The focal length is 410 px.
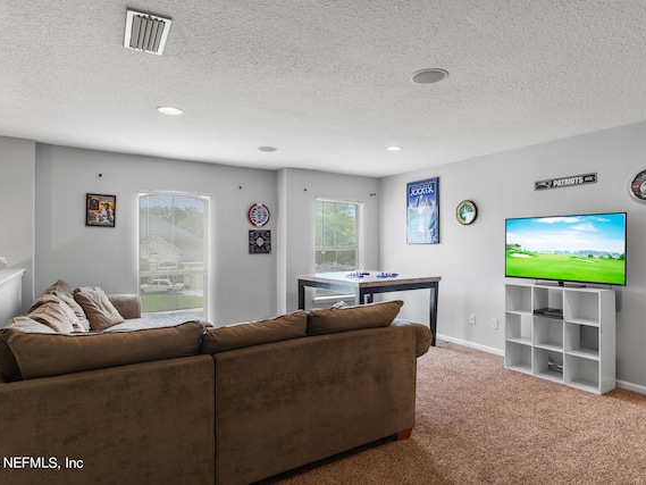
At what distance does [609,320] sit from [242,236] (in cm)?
421

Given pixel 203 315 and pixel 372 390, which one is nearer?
pixel 372 390

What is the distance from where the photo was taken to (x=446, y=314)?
544 centimetres

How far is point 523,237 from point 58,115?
14.6ft

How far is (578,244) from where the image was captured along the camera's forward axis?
12.4ft

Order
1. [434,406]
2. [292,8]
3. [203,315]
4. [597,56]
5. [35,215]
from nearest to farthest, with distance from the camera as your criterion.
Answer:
[292,8]
[597,56]
[434,406]
[35,215]
[203,315]

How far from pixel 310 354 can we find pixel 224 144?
9.39ft

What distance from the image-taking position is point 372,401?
2480 mm

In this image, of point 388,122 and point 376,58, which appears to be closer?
point 376,58

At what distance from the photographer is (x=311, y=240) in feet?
19.2

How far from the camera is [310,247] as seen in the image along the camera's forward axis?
5.84 meters

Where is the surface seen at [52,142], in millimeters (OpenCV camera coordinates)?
(-2836, -1048, 4269)

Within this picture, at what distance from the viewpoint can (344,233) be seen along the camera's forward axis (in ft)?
20.9

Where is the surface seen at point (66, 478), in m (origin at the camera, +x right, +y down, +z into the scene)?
(-1.04, 0.96, 1.65)

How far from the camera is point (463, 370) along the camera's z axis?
413 cm

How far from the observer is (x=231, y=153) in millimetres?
4812

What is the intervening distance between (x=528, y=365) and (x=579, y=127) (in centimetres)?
239

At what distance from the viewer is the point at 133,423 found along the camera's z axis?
1788 millimetres

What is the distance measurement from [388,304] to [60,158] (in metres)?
3.96

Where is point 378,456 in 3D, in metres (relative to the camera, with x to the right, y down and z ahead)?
(0.33, 1.27, 2.43)

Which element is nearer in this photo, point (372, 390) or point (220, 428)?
point (220, 428)

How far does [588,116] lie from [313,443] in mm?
3328

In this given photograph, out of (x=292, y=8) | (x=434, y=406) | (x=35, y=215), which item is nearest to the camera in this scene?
(x=292, y=8)
